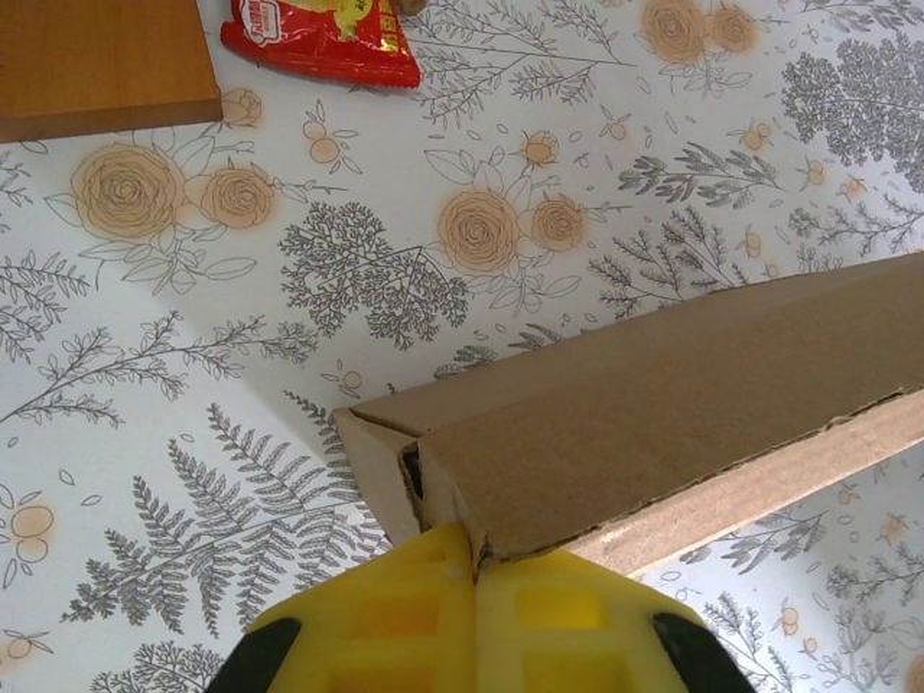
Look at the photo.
### Poking the box at (621, 443) so it moves away from the image's vertical centre line: left or right side?
Left

### After a top-bottom mirror of this image, would the part of the wooden board at (88, 65) sit in the right or left half?
Left

### With a left-right mirroring error, which side of the gripper would the red snack packet at (335, 39) show up on in the camera image, left or right?
Right

